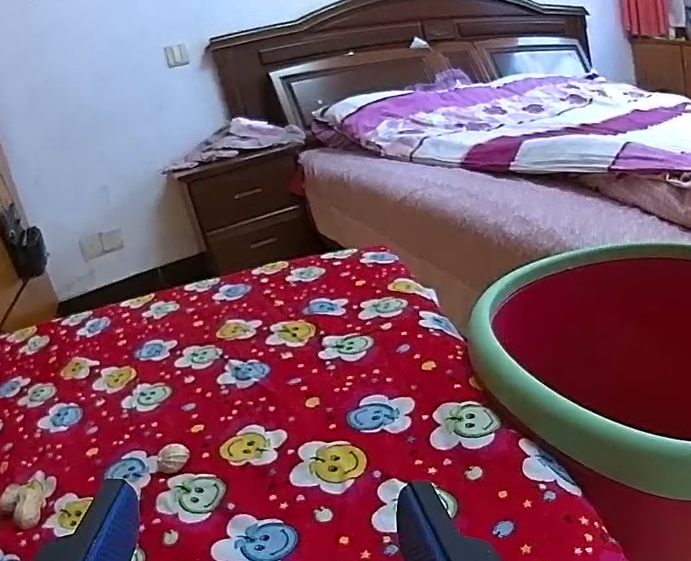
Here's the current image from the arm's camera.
<question>Is it the point at <504, 453> or the point at <211, 133> that's farther from the camera?</question>
<answer>the point at <211, 133></answer>
<question>What's the camera depth reading for the point at <480, 543>?</question>
<answer>about 0.08 meters</answer>
<question>How far does the camera sit from the point at <584, 35>?</question>
<answer>about 2.61 meters</answer>
<question>The point at <41, 166> — depth?</question>
<answer>about 1.81 meters</answer>
<question>How far apart, point to point, are the point at <584, 35> and the point at <620, 101>?</question>
<answer>about 1.04 meters</answer>
<question>Please determine how far apart the point at <480, 543> and the point at <41, 166> are.</question>
<answer>about 2.16 meters</answer>
<question>If I'm looking through this camera, how far away is the point at <620, 101>?</question>
<answer>about 1.87 meters</answer>
